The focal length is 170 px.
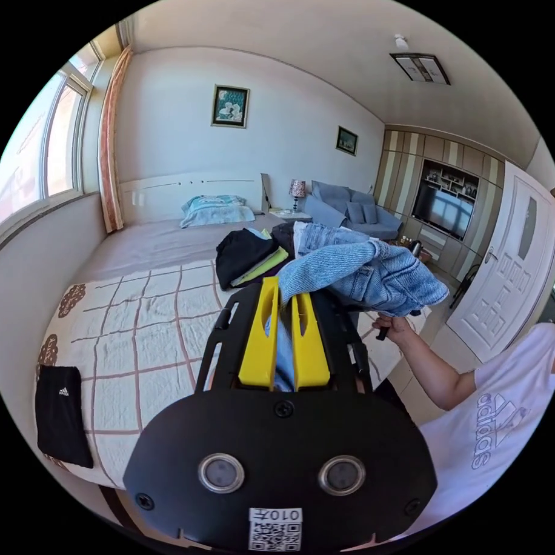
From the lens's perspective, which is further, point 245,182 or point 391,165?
point 391,165

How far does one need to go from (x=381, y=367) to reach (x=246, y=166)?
2.644 meters

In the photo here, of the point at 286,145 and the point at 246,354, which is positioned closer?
the point at 246,354

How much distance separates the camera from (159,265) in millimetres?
944

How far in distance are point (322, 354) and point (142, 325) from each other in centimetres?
76.8

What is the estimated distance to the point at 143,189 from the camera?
155.4 cm

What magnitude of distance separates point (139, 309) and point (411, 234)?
4.725 m

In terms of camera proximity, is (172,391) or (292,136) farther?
(292,136)

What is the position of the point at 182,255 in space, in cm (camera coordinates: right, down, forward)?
(-67.3, -15.7, 108.1)

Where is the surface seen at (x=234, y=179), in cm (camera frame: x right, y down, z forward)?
(-60.3, -137.5, 209.6)

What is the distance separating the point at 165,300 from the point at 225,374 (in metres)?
0.816

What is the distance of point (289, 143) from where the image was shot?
2195 millimetres

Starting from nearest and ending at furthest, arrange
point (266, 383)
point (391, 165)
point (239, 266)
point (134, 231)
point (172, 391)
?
point (266, 383) < point (172, 391) < point (239, 266) < point (134, 231) < point (391, 165)

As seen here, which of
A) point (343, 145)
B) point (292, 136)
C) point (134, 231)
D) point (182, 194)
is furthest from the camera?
point (343, 145)

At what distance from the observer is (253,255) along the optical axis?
80.8 cm

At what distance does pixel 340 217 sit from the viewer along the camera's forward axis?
7.321ft

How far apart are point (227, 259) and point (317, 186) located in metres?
2.412

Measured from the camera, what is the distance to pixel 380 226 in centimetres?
314.9

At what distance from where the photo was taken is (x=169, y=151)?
1513 mm

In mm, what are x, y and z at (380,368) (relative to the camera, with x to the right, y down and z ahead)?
(403, 351, 532)

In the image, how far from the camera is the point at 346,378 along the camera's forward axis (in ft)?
0.193

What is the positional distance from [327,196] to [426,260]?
1.997 m

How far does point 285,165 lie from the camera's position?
2362 mm
